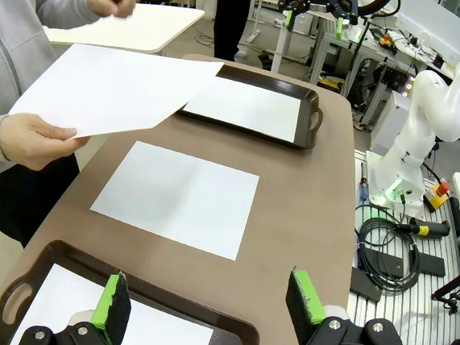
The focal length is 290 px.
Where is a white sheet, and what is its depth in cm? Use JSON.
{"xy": [163, 344], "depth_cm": 40.1}
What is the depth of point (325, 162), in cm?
67.3
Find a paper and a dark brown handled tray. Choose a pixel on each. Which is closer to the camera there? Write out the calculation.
Paper: at (183, 197), depth ≈ 57.9 cm
Dark brown handled tray: at (310, 114), depth ≈ 77.6 cm
Depths: 57.9 < 77.6
Closer: paper
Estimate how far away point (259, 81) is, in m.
0.849
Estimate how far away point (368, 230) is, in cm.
71.1
